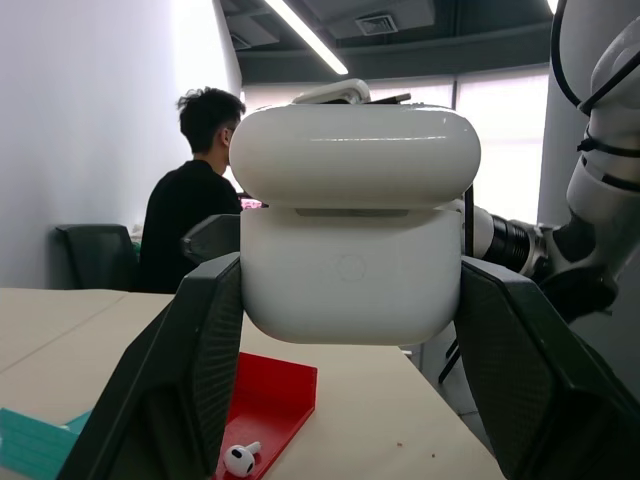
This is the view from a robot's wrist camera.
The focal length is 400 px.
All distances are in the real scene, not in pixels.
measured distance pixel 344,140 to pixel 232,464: 24 centimeters
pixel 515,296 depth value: 7 centimeters
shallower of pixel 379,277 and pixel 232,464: pixel 379,277
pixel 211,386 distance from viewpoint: 7 centimeters
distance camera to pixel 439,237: 9 centimeters
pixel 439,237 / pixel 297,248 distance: 3 centimeters
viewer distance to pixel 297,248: 9 centimeters
